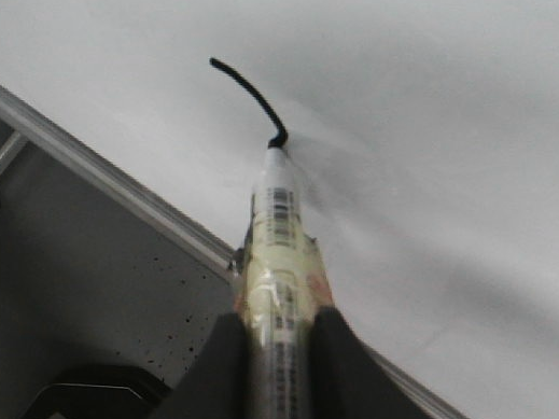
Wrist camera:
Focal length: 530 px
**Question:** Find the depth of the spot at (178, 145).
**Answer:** About 8.1 in.

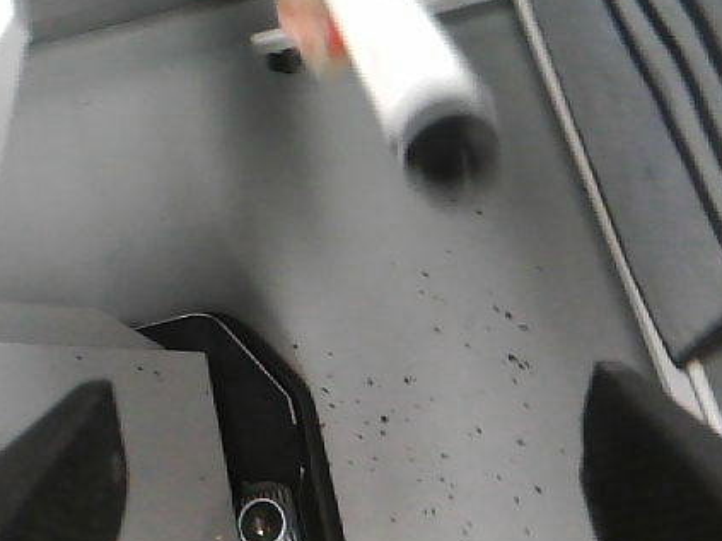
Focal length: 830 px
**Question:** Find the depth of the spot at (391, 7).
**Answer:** About 5.2 in.

